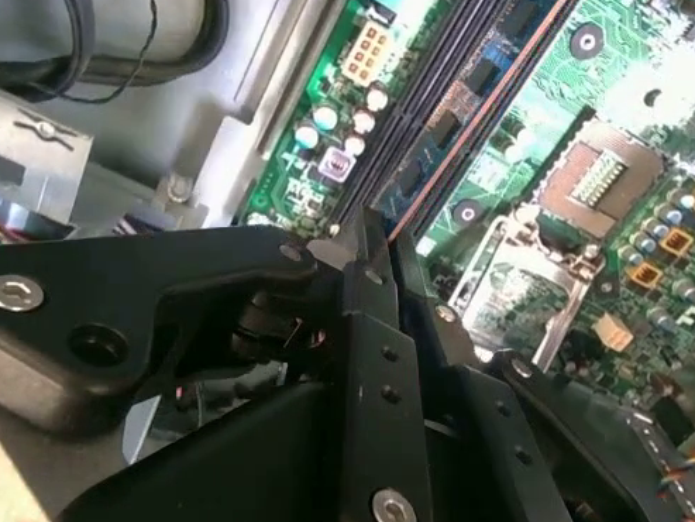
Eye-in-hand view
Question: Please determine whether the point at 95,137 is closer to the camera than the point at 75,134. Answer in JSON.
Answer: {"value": false}

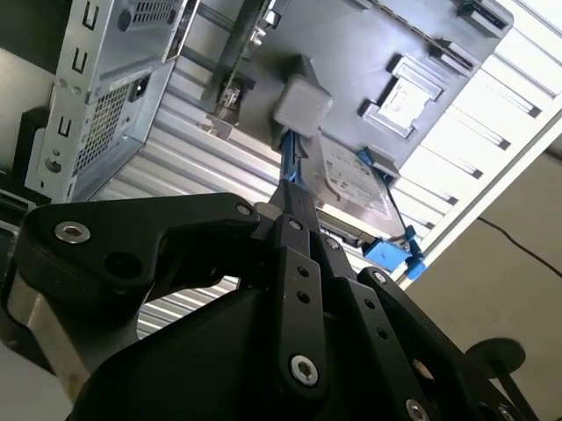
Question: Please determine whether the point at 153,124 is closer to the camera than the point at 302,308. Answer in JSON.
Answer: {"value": false}

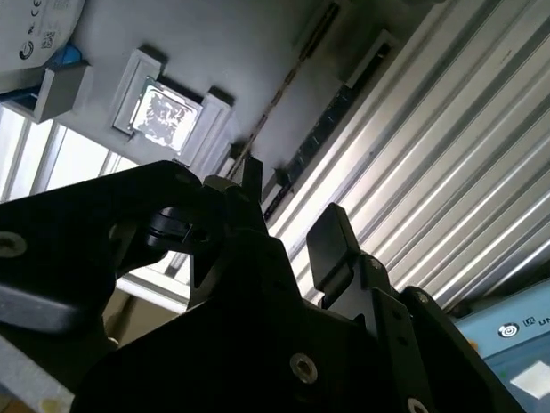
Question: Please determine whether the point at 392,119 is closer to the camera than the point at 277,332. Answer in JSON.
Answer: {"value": false}

